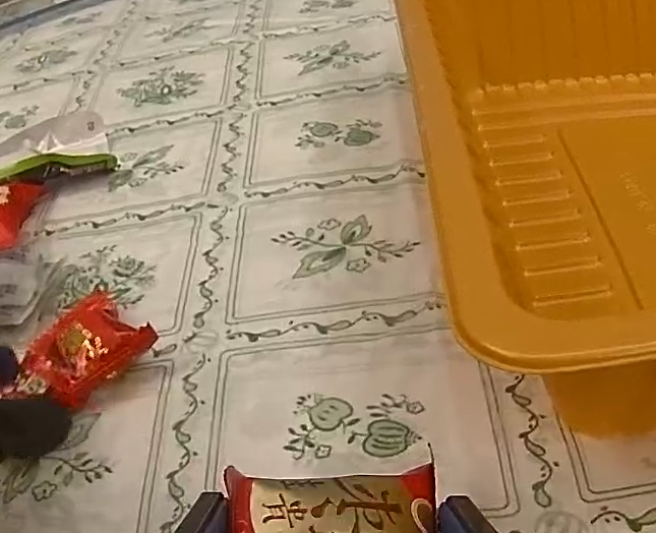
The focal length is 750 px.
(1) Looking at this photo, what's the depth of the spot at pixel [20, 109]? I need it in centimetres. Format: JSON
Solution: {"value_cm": 45.0}
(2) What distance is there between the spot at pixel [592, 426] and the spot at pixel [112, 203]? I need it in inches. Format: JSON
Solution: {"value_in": 9.4}
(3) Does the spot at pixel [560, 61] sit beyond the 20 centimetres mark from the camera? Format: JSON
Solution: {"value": true}
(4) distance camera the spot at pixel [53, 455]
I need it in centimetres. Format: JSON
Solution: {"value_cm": 22.7}
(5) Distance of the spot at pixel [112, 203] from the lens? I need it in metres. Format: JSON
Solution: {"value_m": 0.344}
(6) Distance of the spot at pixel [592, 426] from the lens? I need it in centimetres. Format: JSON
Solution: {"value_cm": 19.5}
